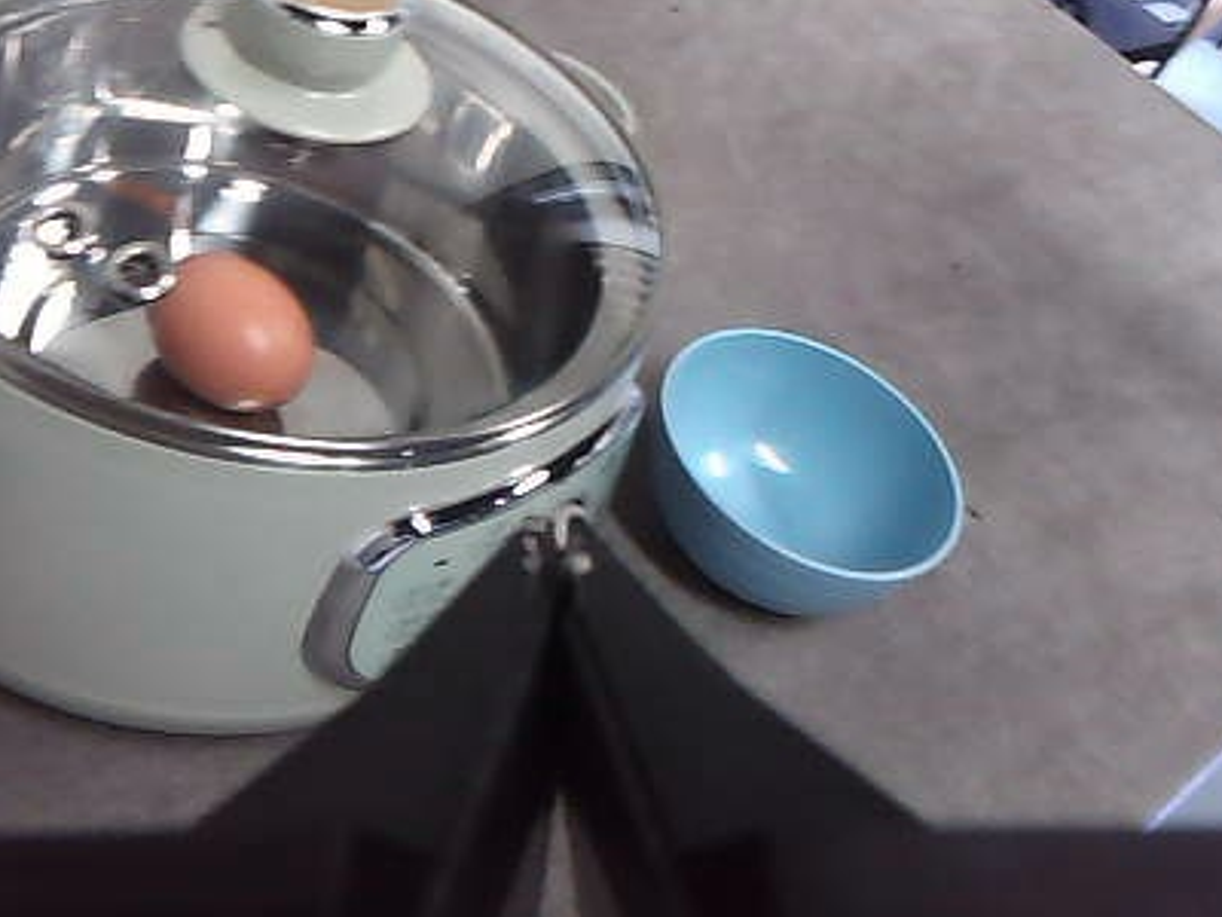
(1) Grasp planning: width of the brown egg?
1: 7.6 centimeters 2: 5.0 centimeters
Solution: 2: 5.0 centimeters
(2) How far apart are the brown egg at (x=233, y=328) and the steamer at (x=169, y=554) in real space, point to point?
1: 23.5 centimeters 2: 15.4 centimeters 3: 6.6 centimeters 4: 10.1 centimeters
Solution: 4: 10.1 centimeters
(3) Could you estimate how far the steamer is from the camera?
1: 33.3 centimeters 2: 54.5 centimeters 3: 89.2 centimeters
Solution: 1: 33.3 centimeters
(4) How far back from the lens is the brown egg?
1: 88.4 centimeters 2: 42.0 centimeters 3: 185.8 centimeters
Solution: 2: 42.0 centimeters
